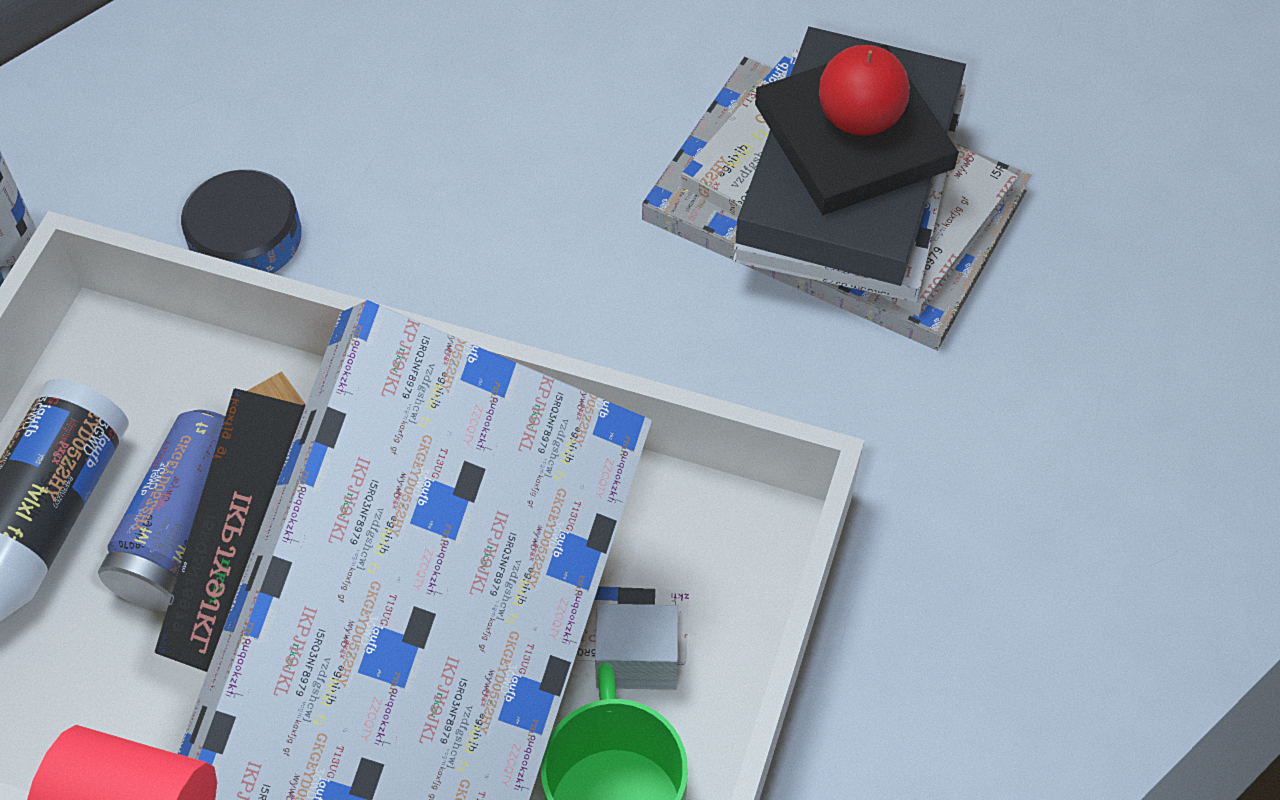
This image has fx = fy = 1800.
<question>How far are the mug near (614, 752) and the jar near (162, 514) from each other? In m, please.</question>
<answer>0.3m</answer>
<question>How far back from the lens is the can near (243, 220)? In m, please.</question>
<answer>1.3m</answer>
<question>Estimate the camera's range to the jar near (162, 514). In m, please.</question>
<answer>1.2m</answer>
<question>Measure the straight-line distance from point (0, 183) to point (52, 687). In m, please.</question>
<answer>0.4m</answer>
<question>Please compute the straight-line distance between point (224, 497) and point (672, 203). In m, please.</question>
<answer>0.4m</answer>
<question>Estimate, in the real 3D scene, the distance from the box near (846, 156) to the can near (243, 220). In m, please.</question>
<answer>0.4m</answer>
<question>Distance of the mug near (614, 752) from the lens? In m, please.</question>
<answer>1.1m</answer>
